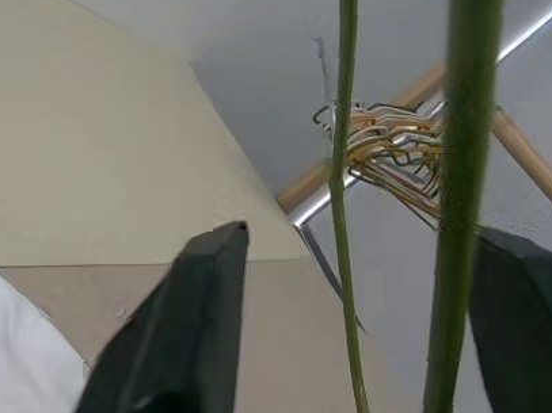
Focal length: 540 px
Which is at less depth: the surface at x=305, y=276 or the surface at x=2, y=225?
I'd say the surface at x=2, y=225.
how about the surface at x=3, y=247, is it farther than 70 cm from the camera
No.
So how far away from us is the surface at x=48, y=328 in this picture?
I'd say 29.1 cm.
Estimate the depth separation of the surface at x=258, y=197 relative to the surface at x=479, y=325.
Estimated 69.5 cm.
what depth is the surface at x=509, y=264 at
7.8 cm from the camera.
